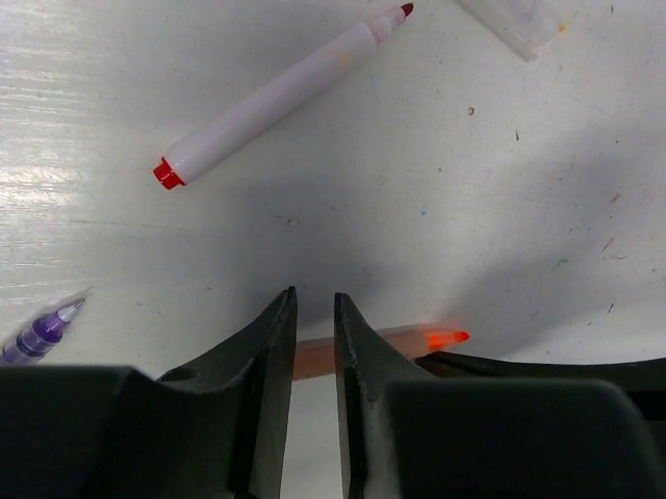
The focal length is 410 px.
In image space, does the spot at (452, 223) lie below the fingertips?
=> No.
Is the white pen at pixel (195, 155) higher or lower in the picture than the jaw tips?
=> Higher.
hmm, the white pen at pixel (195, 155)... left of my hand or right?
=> Left.
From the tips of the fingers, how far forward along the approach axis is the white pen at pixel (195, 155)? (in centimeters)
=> Roughly 1.0 cm.
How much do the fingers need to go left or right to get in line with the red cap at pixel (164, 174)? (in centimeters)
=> 3.9 cm to the left.
